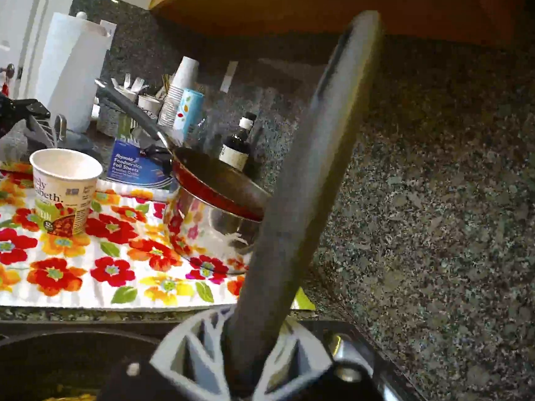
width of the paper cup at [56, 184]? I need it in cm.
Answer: 7cm.
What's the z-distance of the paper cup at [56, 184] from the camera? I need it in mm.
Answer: 342mm.
